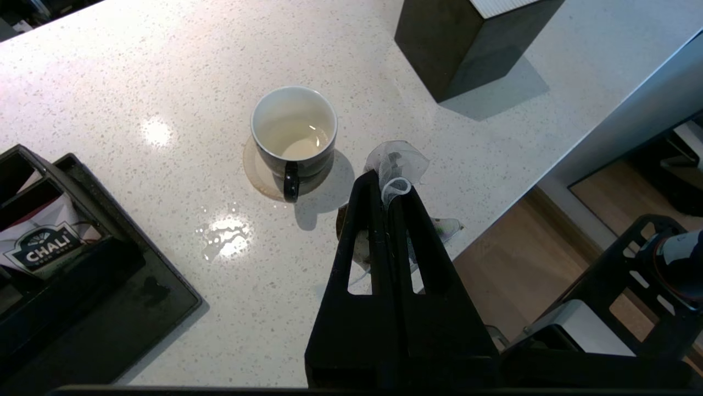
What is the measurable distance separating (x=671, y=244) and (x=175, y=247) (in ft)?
2.13

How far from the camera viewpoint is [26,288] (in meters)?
0.33

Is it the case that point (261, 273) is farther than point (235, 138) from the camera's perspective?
No

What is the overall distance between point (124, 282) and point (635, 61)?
813mm

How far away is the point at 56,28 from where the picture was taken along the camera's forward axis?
0.49m

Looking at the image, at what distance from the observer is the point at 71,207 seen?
33.4 cm

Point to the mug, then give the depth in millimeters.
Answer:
[294,135], 422 millimeters

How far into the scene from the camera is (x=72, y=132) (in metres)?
0.44

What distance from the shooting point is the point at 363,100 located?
50.0cm

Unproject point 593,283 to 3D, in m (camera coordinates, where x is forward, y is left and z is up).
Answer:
(0.495, -0.343, -0.114)

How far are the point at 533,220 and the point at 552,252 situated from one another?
138mm

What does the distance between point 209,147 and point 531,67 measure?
0.50 metres

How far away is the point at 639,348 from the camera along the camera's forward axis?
0.46 m

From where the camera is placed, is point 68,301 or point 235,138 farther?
point 235,138

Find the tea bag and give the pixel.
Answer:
[397,163]

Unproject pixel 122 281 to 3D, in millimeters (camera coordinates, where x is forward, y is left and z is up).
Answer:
(385, 246, -86)

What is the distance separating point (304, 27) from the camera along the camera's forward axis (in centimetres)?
53.3

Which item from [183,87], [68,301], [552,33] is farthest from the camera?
[552,33]

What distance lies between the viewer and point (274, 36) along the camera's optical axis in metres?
0.52
